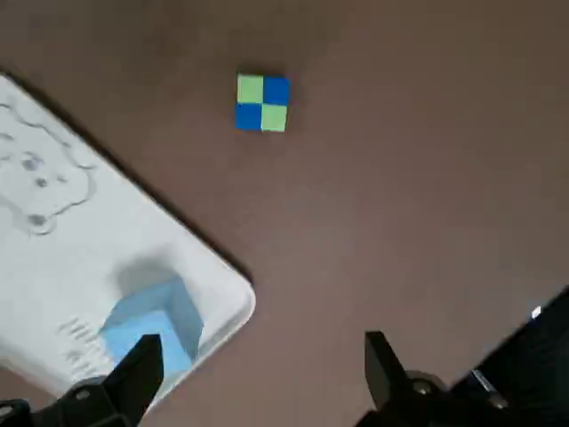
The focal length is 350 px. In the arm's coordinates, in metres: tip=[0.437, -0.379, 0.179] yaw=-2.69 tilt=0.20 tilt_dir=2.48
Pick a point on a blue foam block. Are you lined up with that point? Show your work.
Blue foam block: at (156, 326)
Spot straight below the gripper: (259, 220)
Offset right in the image: about -0.087 m
Offset up in the image: about -0.069 m
Image right, in the arm's axes = (cos(yaw), sin(yaw)) = (cos(-2.69), sin(-2.69)) = (-0.900, -0.436)
Image up, in the arm's axes = (-sin(yaw), cos(yaw)) = (0.436, -0.900)
Move = offset right * image right + offset up * image up = -0.087 * (-0.900, -0.436) + (-0.069) * (0.436, -0.900) = (0.048, 0.100) m
Target = tip + move = (0.437, -0.379) + (0.048, 0.100) = (0.485, -0.279) m
Length of the move = sqrt(0.048^2 + 0.100^2) = 0.111 m
Lined up (within 0.02 m)? 0.111 >= 0.02, so no
